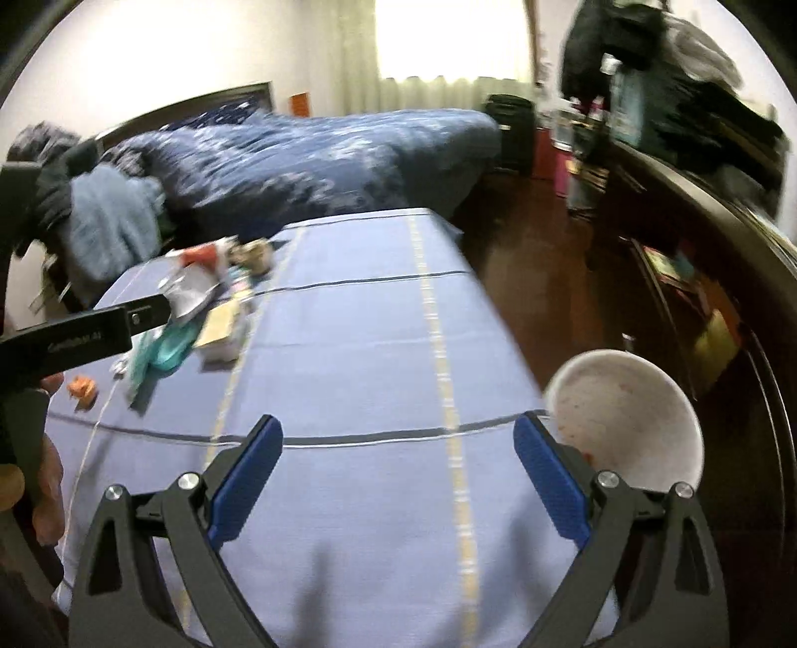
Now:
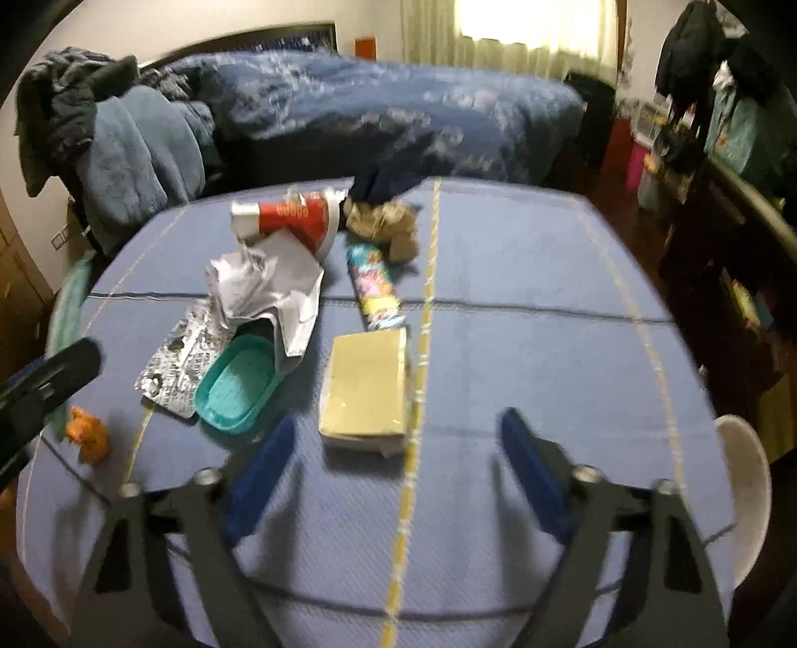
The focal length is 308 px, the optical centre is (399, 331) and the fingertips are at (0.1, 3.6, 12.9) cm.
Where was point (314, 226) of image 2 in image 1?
[212, 259]
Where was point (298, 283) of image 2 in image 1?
[199, 289]
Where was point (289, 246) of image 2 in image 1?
[196, 271]
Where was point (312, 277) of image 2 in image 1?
[208, 287]
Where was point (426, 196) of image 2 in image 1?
[292, 233]
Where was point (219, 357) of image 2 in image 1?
[161, 335]
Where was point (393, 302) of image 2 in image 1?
[248, 292]
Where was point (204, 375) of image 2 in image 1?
[154, 344]
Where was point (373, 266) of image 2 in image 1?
[243, 277]
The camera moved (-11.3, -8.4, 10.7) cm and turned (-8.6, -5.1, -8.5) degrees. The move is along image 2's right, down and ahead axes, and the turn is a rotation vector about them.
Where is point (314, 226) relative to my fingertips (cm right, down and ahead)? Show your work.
In image 1: (212, 259)
Lens distortion: too large to triangulate
Depth by eye: about 17.0 cm
Right of the camera: about -5.1 cm
Down from the camera: about -6.2 cm
Offset = (right, down, depth) - fingertips = (-5.1, -6.2, 17.0) - (0.1, 3.6, 12.9) = (-5.2, -9.8, 4.1) cm
Would closing now pinch that exact spot? no
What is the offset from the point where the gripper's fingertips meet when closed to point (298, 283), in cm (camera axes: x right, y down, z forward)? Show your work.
In image 1: (199, 289)
Lens distortion: too large to triangulate
Depth by eye: about 15.6 cm
Right of the camera: about -5.4 cm
Down from the camera: about -2.6 cm
Offset = (right, down, depth) - fingertips = (-5.4, -2.6, 15.6) - (0.1, 3.6, 12.9) = (-5.5, -6.2, 2.7) cm
Would closing now pinch that exact spot? no
